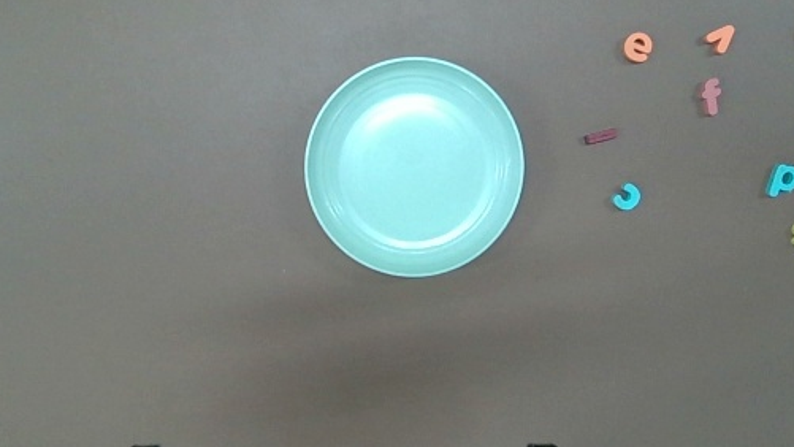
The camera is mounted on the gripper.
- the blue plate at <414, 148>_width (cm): 19.8
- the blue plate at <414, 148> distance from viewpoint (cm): 57.0
